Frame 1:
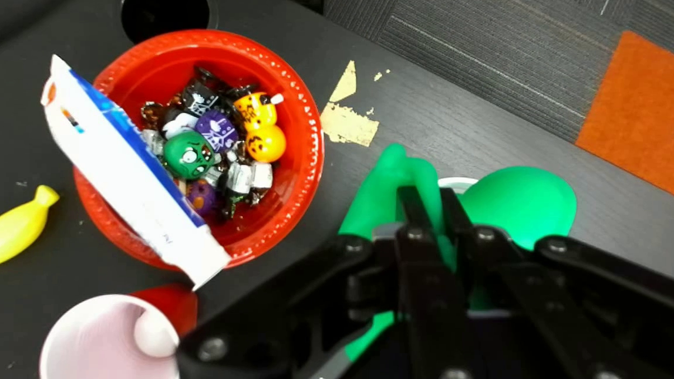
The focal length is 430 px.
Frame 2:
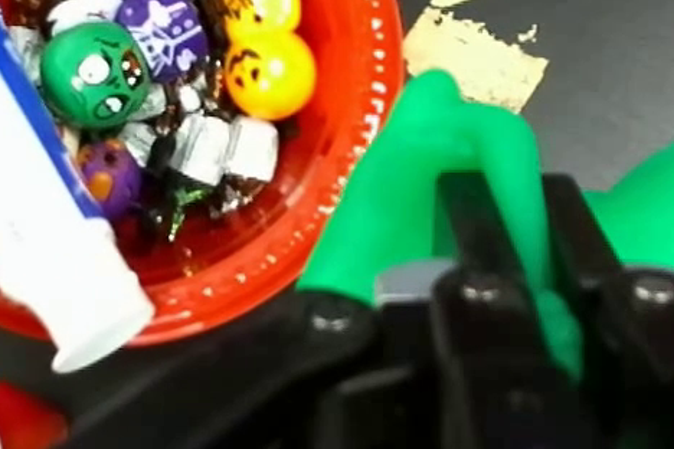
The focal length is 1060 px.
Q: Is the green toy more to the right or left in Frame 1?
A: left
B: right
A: A
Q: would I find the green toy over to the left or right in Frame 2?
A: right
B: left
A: B
